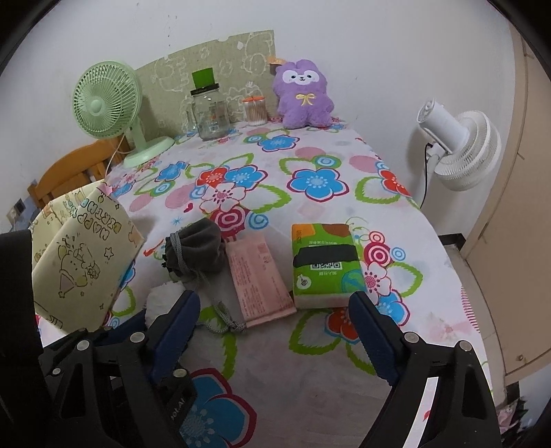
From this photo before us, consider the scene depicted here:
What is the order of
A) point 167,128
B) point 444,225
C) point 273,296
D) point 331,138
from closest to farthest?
point 273,296
point 331,138
point 167,128
point 444,225

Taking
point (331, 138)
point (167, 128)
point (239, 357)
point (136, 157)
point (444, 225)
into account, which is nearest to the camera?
point (239, 357)

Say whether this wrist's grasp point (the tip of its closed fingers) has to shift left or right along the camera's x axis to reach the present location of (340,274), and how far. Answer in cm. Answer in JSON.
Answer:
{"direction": "right", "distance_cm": 4.6}

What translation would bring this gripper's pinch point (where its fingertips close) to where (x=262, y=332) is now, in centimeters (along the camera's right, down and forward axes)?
(-1.0, 3.5, 1.7)

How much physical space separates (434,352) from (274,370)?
10.4cm

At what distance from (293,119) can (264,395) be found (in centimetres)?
49.4

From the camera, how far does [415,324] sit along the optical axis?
12.8 centimetres

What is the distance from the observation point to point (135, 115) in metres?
0.370

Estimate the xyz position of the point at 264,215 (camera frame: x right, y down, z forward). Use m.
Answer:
(-0.011, -0.023, 0.237)

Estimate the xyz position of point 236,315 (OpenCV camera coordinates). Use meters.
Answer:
(-0.029, 0.062, 0.157)

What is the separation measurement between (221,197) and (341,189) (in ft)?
0.513

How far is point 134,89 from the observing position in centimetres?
31.6

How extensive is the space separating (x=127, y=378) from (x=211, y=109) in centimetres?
52.4

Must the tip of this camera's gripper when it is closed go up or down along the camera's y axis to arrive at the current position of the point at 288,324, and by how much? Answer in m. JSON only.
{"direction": "down", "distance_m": 0.029}

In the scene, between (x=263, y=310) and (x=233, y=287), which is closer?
(x=263, y=310)

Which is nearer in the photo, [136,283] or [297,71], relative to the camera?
[136,283]

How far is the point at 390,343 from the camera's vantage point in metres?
0.065

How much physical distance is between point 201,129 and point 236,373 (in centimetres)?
51.2

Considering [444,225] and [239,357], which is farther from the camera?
[444,225]

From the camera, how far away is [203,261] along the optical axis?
169 millimetres

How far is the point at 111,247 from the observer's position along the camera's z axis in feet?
0.576

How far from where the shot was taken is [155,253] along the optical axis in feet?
0.715

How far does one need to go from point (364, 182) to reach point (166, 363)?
28.8 cm

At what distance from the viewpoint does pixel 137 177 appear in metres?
0.400

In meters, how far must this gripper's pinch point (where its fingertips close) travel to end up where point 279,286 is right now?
0.034

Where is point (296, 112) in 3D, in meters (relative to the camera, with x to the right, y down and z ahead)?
(0.052, -0.281, 0.425)

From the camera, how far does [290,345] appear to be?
0.446 ft
